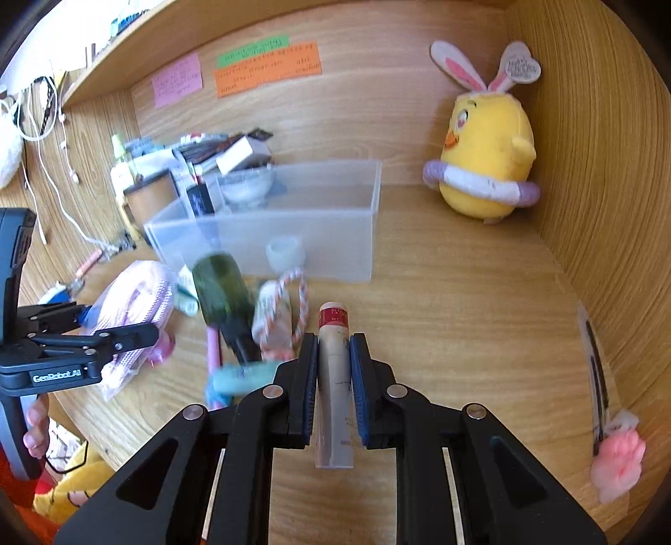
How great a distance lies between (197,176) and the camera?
37.8 centimetres

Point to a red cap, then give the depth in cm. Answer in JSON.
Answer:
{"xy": [333, 316], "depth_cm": 12.7}

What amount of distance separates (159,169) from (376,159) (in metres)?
0.383

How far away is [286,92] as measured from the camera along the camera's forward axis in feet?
1.175

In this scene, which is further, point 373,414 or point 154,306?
point 154,306

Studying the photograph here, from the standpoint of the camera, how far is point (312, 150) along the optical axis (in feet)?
1.376

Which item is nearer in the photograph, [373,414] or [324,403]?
[373,414]

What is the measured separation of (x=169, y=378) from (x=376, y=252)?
0.768 ft

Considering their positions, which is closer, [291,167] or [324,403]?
[324,403]

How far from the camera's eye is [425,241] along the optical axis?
0.912 feet

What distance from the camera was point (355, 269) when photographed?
22.9cm

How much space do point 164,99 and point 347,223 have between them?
0.546m

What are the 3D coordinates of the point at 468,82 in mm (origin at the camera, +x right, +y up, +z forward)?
(197, 280, 251)

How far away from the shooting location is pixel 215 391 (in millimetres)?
148

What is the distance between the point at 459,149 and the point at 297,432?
0.313m

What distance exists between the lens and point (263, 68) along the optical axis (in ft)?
1.087

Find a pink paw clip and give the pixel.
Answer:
(617, 461)

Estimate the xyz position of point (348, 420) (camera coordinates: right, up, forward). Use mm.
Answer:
(7, -56, 92)

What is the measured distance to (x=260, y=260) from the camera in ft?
0.802
